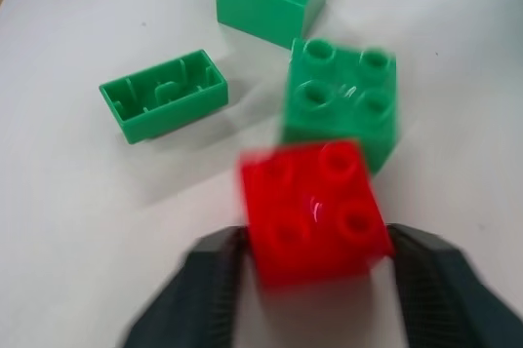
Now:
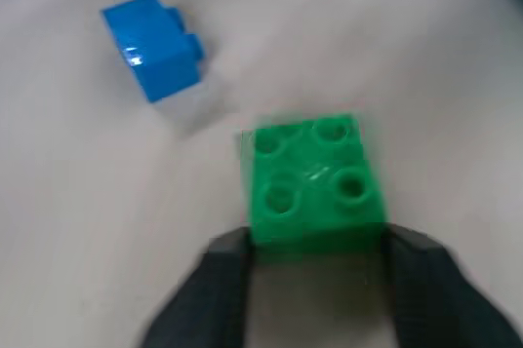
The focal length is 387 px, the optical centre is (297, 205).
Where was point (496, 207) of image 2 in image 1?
[441, 52]
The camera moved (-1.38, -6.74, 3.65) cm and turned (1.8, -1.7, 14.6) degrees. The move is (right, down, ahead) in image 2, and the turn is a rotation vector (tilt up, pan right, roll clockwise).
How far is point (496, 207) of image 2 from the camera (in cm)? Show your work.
Match in image 1: (441, 52)
Lens distortion: small
With the camera's turn undone = (441, 52) rotated by (-1.8, 1.7, -14.6) degrees = (410, 32)
Parallax in y = 32 - 207 = -175 px
Pixels from centre = 32 - 205 = -173 px
Depth = (focal length * move down - pixels from centre * move ahead) / parallax = (387 * (-6.74) - (-173) * 3.65) / (-175) = (-2608.38 - (-631.45)) / (-175) = -1976.93 / (-175) = 11.3 cm
